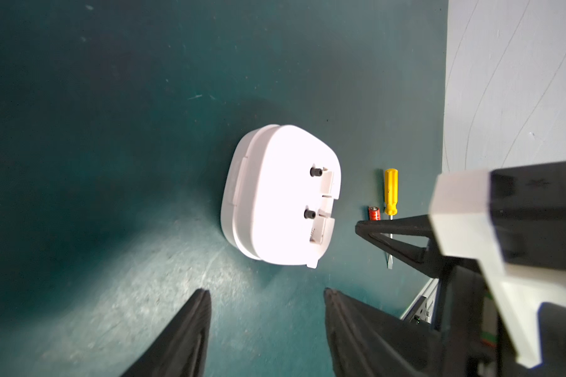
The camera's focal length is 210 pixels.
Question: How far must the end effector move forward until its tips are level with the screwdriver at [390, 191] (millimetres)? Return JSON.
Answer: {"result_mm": 203}

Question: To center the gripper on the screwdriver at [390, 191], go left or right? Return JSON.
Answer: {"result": "right"}

